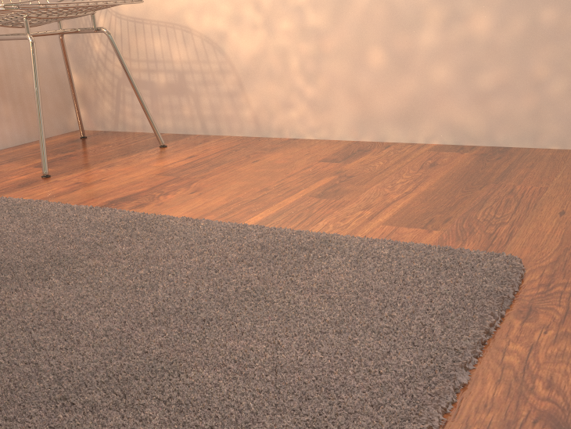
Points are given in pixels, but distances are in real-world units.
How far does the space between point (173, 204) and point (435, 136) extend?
2.85ft

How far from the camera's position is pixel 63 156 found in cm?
225

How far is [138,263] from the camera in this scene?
1172 mm

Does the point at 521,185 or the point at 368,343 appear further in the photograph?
the point at 521,185

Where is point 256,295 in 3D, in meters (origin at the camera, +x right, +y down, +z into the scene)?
(-0.04, 0.12, 1.01)

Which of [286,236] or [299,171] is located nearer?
[286,236]

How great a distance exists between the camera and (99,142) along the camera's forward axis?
2449mm

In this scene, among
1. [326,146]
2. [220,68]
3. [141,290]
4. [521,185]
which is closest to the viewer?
[141,290]

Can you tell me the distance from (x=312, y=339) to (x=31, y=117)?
6.60 feet

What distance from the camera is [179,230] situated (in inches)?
52.7

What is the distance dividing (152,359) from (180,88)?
1758mm

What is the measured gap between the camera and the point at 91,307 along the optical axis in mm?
1009

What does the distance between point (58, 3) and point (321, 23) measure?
0.77 metres

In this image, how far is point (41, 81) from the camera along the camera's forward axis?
8.45 ft

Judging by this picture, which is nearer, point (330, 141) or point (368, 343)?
point (368, 343)

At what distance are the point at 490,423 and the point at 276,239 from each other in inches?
24.2

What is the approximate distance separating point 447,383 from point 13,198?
1263 millimetres

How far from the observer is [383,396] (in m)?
0.74

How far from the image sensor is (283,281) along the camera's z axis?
106cm

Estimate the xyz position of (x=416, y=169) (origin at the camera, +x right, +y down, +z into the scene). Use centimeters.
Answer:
(33, -11, 179)

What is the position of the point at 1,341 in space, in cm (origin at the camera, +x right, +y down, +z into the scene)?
(-38, 17, 91)

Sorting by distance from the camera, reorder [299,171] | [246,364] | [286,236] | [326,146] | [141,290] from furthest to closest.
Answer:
[326,146]
[299,171]
[286,236]
[141,290]
[246,364]

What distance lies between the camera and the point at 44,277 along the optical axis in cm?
113
